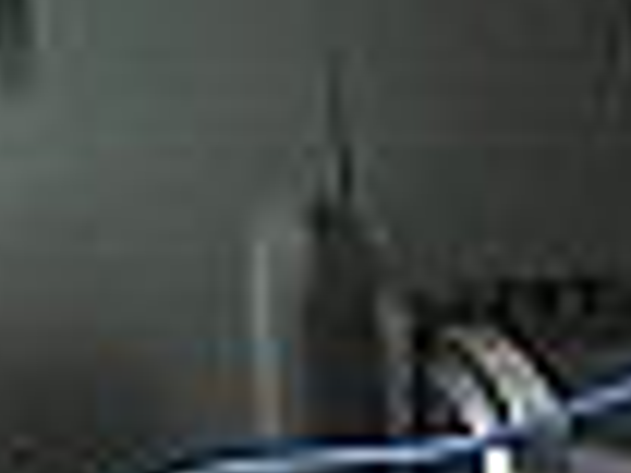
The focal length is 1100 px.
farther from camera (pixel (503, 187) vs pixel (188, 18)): Pixel (503, 187).
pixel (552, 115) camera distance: 20.6in.
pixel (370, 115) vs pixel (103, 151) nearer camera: Pixel (103, 151).
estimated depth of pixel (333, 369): 16.8in.
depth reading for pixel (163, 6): 17.0in.
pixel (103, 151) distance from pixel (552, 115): 8.5in.
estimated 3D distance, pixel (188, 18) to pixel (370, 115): 3.9in.
